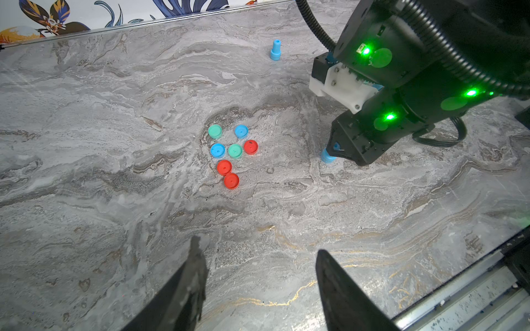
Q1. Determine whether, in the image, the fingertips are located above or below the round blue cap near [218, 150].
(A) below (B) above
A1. A

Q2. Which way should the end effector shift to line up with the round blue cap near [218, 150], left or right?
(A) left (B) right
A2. A

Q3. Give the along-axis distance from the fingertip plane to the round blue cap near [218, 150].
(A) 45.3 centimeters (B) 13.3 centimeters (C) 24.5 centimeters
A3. C

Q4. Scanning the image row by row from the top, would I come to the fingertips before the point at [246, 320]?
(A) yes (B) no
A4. A

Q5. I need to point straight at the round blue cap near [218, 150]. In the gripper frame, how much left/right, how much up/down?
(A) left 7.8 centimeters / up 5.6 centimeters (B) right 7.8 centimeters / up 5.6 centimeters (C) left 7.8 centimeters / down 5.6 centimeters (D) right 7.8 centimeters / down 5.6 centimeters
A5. C

